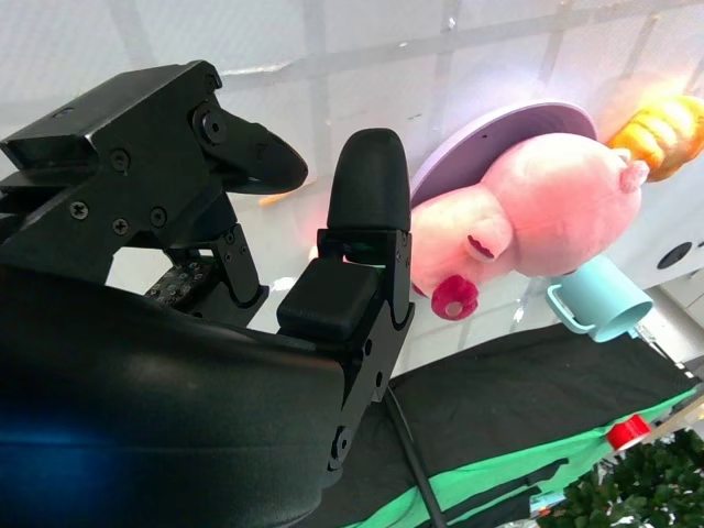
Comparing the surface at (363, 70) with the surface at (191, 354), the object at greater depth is the surface at (363, 70).
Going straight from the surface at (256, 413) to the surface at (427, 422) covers 0.880 metres.
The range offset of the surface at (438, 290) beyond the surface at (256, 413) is 0.248 metres.
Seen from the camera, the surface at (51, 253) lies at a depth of 0.065 metres.
